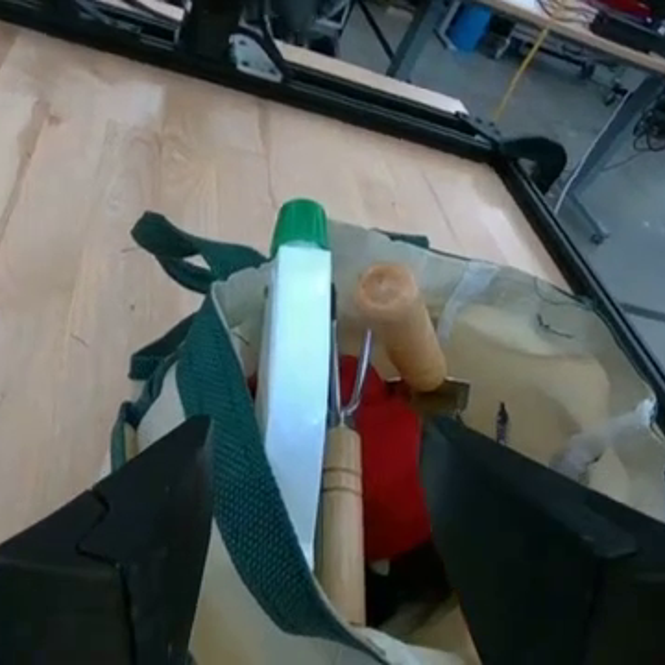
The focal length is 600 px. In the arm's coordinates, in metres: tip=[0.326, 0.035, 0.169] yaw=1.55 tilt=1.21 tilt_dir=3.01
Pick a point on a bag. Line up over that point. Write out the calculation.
Bag: pixel (534, 351)
Where the gripper would land: (259, 529)
Offset right in the image ≈ 0.106 m
Offset up in the image ≈ 0.088 m
Image right, in the arm's axes = (cos(yaw), sin(yaw)) = (cos(1.55), sin(1.55)) = (0.021, 1.000)
Image up, in the arm's axes = (-sin(yaw), cos(yaw)) = (-1.000, 0.021)
Move = offset right × image right + offset up × image up = 0.106 × (0.021, 1.000) + 0.088 × (-1.000, 0.021) = (-0.086, 0.108) m
New position = tip + move = (0.326, 0.035) + (-0.086, 0.108) = (0.240, 0.143) m
Length of the move = √((-0.086)² + 0.108²) = 0.138 m
Lined up to begin with (within 0.02 m)? 0.138 ≥ 0.02, so no
